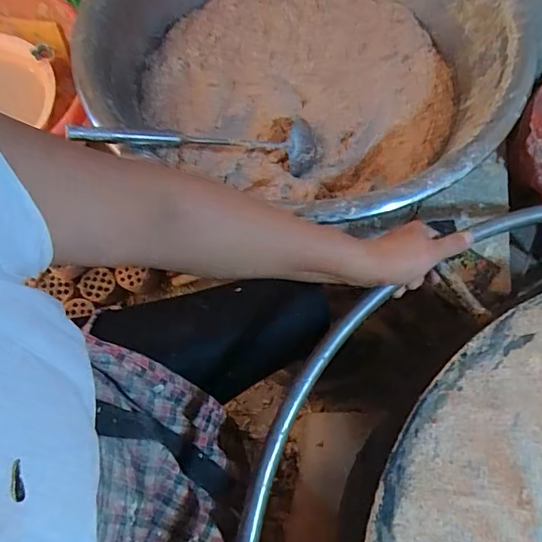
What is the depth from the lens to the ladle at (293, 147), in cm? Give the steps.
Opposite edges: (69, 139), (313, 133)
Actual span across the view ≈ 32.7 cm
Apparent span = sqrt((313 - 69)^2 + (139 - 133)^2) = 244 px
Focal length ≈ 480 px
Distance from the camera = focal length * actual span / apparent span = 480 * 32.7 / 244 = 64.3 cm
